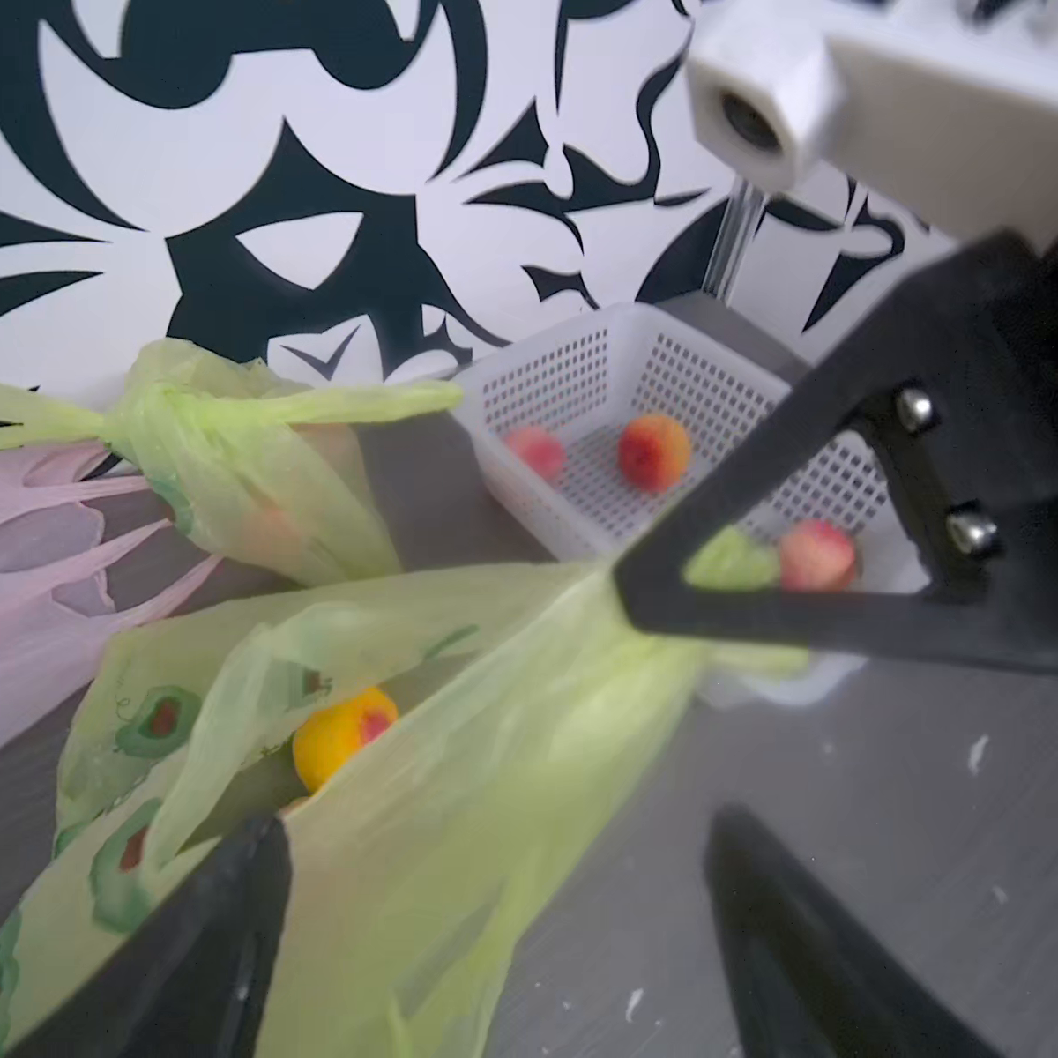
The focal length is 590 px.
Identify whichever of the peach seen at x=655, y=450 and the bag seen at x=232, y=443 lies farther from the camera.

The peach.

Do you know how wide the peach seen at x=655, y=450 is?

64 mm.

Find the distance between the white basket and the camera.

618 mm.

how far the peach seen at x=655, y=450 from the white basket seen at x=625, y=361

127 mm.

